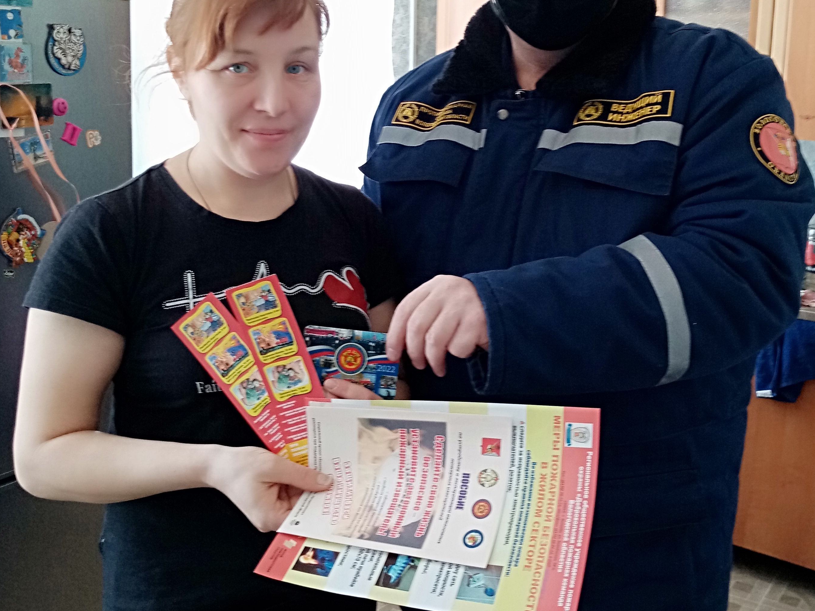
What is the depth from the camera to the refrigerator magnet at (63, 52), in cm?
161.6
